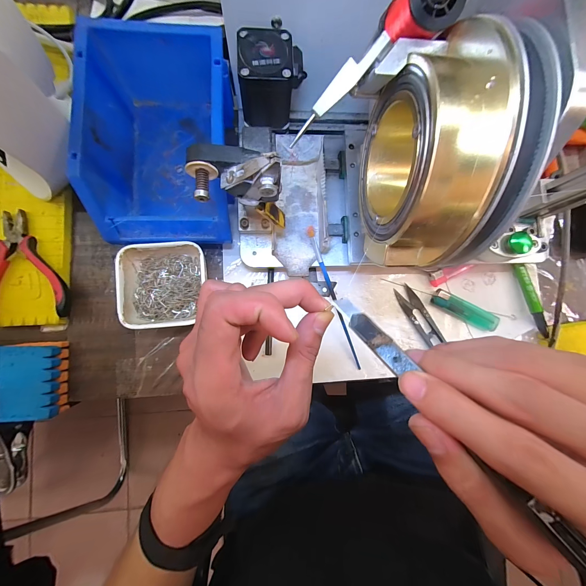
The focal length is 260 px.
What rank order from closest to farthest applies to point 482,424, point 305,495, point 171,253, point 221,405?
point 482,424 → point 221,405 → point 171,253 → point 305,495

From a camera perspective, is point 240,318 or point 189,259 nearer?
point 240,318

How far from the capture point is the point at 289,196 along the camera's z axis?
0.914ft

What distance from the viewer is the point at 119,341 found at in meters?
0.271

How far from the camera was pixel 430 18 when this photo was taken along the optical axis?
0.398ft

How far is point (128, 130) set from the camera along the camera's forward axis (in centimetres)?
27.7

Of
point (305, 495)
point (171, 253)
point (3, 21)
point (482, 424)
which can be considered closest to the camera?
point (482, 424)

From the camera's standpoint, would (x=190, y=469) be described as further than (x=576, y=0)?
Yes

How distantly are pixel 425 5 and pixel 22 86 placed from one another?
246 millimetres

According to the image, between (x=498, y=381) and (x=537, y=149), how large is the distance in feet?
0.311

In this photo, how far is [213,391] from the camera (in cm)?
11.9

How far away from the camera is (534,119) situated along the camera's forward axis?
10.4cm

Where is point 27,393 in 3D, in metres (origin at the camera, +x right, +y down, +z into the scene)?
(-0.252, 0.095, 0.247)

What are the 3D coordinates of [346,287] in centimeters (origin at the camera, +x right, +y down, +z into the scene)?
(6.2, -0.6, 30.1)

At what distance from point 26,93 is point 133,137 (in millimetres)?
116

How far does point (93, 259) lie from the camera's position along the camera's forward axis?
277 mm

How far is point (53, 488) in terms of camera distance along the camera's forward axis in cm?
104.6

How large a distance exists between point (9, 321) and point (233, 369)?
288 mm

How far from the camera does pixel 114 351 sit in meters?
0.269

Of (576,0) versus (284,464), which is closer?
(576,0)

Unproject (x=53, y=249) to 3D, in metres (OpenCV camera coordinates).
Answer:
(-0.247, -0.045, 0.268)

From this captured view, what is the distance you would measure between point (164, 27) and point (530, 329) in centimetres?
48.7

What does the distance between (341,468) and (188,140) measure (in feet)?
1.527
